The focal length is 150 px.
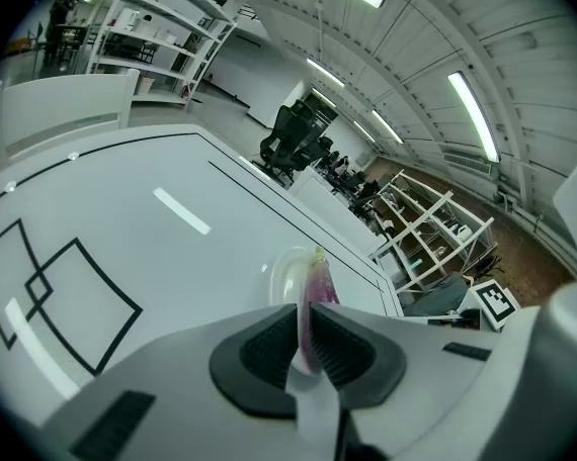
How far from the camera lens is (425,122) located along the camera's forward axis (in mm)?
1920

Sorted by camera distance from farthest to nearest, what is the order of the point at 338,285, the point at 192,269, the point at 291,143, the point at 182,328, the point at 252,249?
1. the point at 291,143
2. the point at 338,285
3. the point at 252,249
4. the point at 192,269
5. the point at 182,328

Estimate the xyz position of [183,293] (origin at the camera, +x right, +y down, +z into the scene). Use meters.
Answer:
(-0.091, 0.054, 0.114)

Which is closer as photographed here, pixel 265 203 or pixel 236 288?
pixel 236 288

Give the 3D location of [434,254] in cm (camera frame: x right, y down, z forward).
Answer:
(221.7, 36.9, 173.0)

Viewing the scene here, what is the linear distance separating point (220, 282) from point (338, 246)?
292 mm

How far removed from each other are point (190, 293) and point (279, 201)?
250 millimetres

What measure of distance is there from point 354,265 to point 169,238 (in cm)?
36.3

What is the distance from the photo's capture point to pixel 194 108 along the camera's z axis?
7.513 ft

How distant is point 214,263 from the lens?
15.2 centimetres

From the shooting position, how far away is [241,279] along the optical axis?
159 millimetres

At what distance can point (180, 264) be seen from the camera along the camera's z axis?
5.05 inches

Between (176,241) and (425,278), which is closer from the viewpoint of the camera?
(176,241)

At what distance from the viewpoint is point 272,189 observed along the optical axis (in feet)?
1.14

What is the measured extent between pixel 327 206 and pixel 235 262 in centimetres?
34.4

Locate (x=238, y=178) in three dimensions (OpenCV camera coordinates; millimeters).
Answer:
(-100, -103, 287)

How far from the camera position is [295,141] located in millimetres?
1681

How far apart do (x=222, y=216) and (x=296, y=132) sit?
1.80 m

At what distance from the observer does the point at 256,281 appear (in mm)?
169

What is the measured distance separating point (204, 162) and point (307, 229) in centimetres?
24.1

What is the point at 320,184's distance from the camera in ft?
1.39

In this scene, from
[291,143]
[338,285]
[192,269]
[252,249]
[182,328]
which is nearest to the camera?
[182,328]

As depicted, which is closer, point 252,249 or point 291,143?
point 252,249
